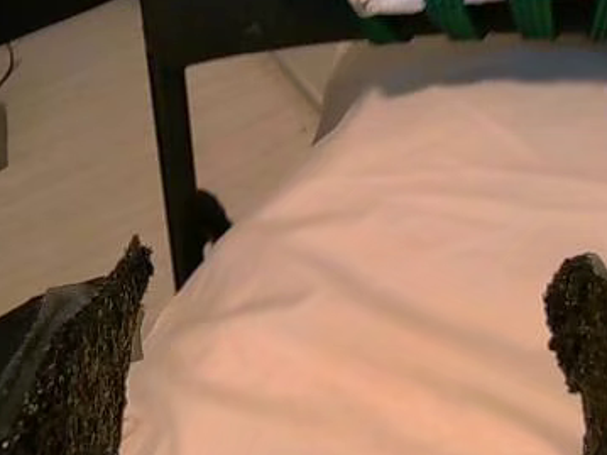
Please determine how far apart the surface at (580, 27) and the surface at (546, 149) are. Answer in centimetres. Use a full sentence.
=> The Euclidean distance from the surface at (580, 27) to the surface at (546, 149) measures 6.3 centimetres.
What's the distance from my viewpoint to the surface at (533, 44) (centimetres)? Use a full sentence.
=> As far as I can tell, the surface at (533, 44) is 34.7 centimetres from the camera.
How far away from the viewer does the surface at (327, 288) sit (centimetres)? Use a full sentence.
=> The camera is separated from the surface at (327, 288) by 26.9 centimetres.
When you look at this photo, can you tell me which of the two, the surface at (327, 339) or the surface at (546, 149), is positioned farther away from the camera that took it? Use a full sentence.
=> For the surface at (327, 339) versus the surface at (546, 149), the deeper object is the surface at (546, 149).
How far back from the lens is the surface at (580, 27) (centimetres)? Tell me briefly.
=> The scene depth at the surface at (580, 27) is 31.7 centimetres.
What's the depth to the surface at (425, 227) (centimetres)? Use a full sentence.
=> The camera sees the surface at (425, 227) at a depth of 28.3 centimetres.
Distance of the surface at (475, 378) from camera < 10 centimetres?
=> no
